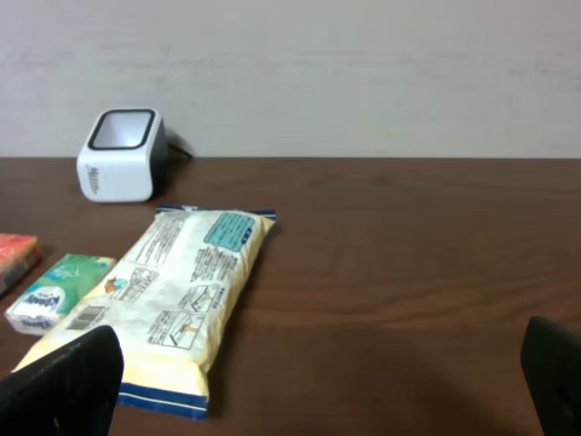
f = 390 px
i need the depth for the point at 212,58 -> about 54.6 cm
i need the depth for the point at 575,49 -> about 50.1 cm
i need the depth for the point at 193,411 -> about 23.8 cm
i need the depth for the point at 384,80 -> about 54.3 cm
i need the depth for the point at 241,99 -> about 57.3 cm
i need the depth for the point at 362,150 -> about 59.9 cm
